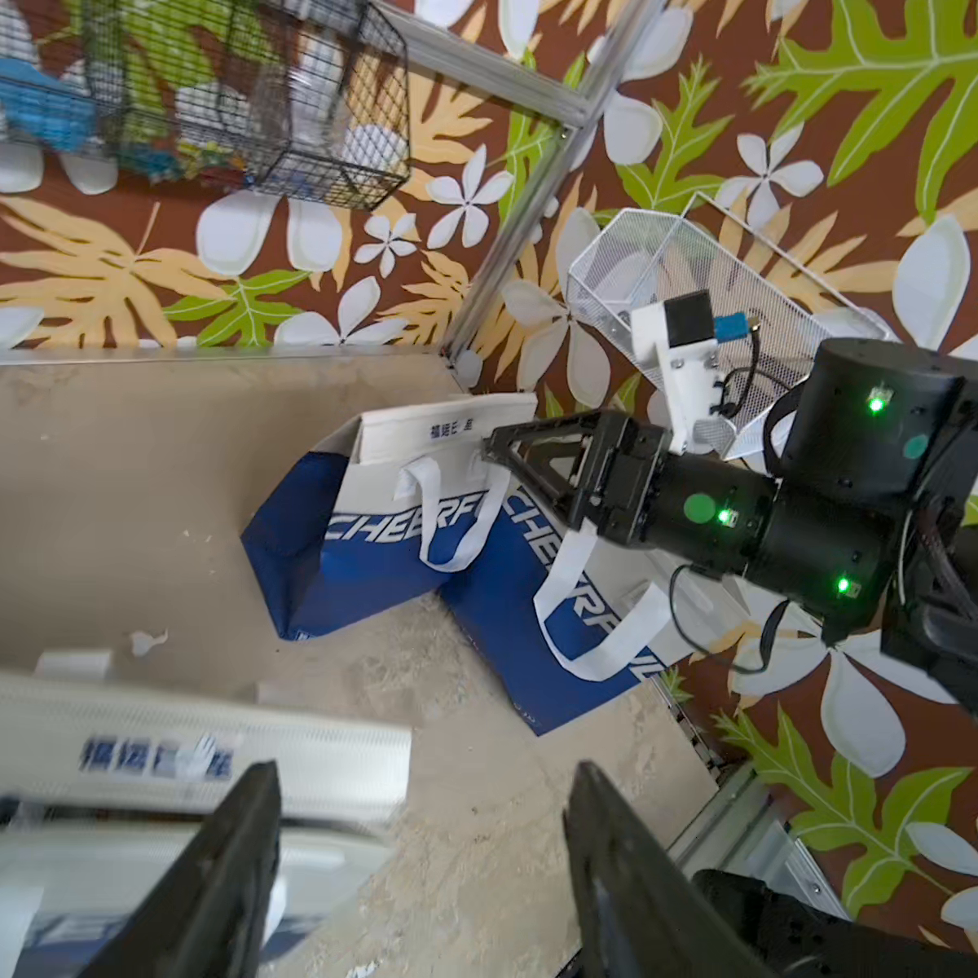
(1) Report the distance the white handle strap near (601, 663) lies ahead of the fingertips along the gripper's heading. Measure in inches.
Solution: 11.5
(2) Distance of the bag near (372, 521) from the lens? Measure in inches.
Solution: 17.4
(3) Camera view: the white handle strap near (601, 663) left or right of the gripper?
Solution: right
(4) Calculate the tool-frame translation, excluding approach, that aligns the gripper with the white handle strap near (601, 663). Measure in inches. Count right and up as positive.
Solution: 5.8, -10.2
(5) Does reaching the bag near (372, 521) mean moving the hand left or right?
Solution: left
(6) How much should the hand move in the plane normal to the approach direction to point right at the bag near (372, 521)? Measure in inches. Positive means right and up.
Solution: -1.8, -5.4
